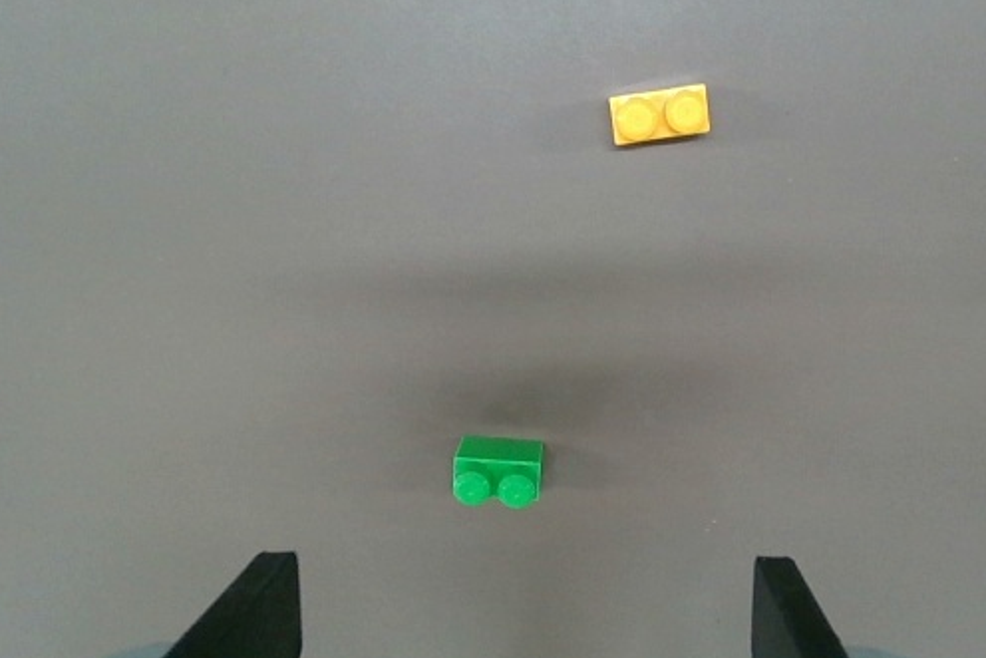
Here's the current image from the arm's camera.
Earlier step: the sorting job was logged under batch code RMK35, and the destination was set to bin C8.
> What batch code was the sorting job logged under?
The sorting job was logged under batch code RMK35.
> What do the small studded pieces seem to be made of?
They seem to be made of hard plastic.
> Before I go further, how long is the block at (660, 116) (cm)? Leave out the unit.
6.2
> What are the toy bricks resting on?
A plain grey surface
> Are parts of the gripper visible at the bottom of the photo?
Yes, two dark fingers
